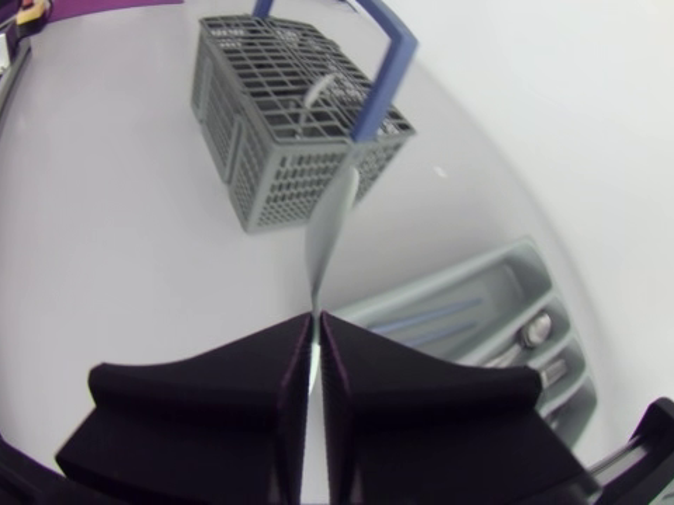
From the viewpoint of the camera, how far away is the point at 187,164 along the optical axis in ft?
0.989

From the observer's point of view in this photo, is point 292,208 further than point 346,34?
No

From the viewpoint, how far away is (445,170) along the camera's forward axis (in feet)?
1.611

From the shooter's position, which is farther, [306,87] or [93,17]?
[93,17]

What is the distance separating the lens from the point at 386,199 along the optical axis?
0.393m

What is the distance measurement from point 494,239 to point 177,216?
0.435 meters

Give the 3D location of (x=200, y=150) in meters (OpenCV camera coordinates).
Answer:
(-0.150, -0.112, 0.316)

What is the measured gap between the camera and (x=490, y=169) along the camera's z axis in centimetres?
57.1

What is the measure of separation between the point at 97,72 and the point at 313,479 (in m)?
0.558

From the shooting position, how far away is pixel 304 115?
21.9 centimetres

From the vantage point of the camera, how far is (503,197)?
53.5 centimetres

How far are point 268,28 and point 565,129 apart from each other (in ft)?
1.908

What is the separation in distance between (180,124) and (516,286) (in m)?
0.497

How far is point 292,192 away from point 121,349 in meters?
0.190

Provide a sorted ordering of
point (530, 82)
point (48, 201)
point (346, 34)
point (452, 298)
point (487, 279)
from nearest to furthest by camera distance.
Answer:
point (48, 201) → point (452, 298) → point (487, 279) → point (530, 82) → point (346, 34)

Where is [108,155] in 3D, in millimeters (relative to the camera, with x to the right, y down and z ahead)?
(-243, -102, 266)

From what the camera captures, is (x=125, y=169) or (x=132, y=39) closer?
(x=125, y=169)

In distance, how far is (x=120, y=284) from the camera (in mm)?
220

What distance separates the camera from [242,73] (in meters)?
0.224

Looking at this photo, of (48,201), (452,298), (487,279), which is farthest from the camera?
(487,279)

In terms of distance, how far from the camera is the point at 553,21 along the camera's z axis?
1.338 feet

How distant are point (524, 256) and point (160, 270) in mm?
441

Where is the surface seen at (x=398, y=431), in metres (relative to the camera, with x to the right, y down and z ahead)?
(0.009, 0.025, 0.039)
